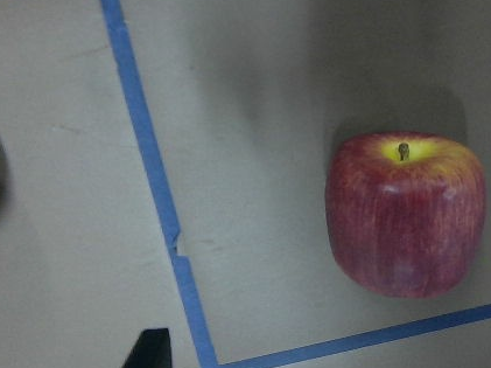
The Euclidean distance from the gripper fingertips to the red apple at pixel x=406, y=191 is 3.3 inches.
